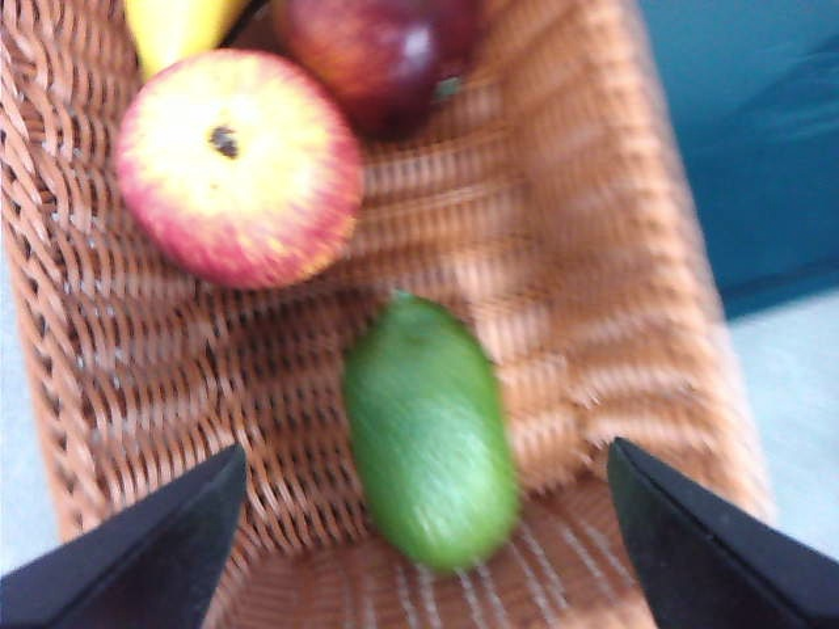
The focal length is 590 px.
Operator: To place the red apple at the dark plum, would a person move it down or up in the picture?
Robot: Up
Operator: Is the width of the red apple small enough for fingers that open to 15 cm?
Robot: Yes
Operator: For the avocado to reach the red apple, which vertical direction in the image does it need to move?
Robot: Up
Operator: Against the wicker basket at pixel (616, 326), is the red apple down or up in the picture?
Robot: Up
